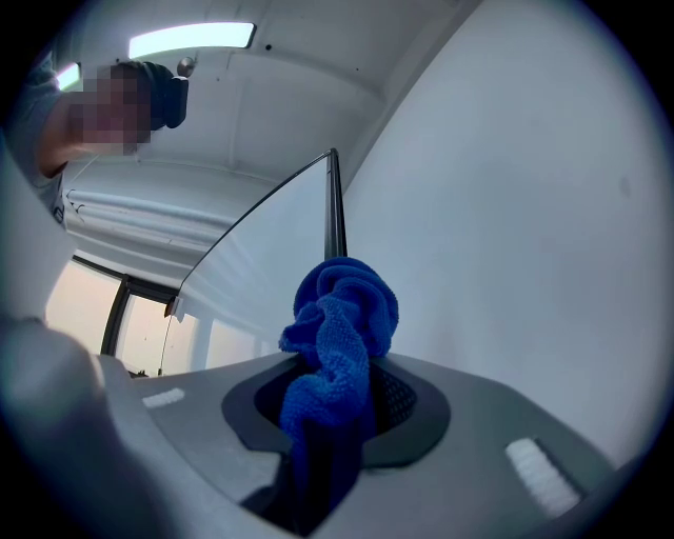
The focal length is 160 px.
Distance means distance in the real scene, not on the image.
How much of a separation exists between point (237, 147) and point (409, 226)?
7.153 ft

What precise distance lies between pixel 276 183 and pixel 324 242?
82.59 inches

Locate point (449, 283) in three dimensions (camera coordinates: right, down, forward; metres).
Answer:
(0.294, 0.039, 0.368)

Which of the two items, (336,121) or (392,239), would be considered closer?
(392,239)

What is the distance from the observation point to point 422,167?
0.510m

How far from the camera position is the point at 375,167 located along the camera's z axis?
0.833 metres

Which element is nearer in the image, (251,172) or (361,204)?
(361,204)

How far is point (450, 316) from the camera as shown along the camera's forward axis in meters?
0.345

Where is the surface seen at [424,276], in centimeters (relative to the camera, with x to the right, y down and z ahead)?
(26.2, 2.3, 44.1)

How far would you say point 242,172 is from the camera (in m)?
1.730

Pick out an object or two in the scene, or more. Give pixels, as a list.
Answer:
- blue cloth (337,326)

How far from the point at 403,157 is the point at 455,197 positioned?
15.26 inches

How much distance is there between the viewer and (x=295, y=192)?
0.298m

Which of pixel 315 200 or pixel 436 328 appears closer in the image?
pixel 315 200

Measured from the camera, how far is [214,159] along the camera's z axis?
59.46 inches

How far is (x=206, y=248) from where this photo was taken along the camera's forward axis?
1021 mm

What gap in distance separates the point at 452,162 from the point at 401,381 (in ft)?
2.055

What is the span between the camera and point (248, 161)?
1.635 meters
